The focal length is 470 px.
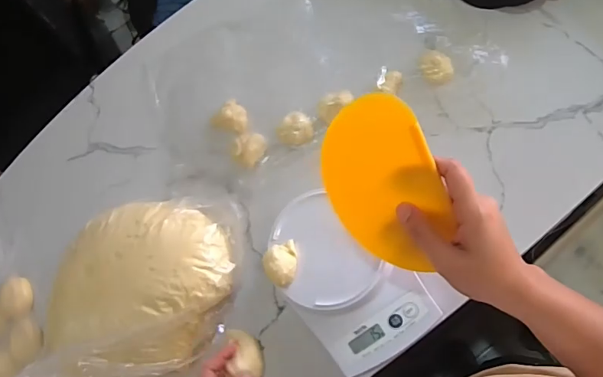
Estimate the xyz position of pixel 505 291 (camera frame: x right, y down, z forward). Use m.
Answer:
(0.151, 0.078, 0.326)

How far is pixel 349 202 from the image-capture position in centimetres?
38.1

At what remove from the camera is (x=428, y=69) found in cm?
54.2

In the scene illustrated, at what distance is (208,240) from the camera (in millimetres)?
517

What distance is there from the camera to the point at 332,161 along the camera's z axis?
1.229 feet

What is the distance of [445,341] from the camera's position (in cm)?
111.0

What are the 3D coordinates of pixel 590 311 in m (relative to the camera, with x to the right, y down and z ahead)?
(0.222, 0.099, 0.310)

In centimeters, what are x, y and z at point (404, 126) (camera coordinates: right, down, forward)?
(7.3, -4.4, 32.9)

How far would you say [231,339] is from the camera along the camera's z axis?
0.49 meters

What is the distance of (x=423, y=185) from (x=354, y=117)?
0.07 metres

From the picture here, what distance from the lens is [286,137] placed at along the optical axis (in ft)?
1.81

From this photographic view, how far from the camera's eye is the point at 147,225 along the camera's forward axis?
0.51 meters

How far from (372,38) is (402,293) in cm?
32.0

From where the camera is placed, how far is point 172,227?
0.51m
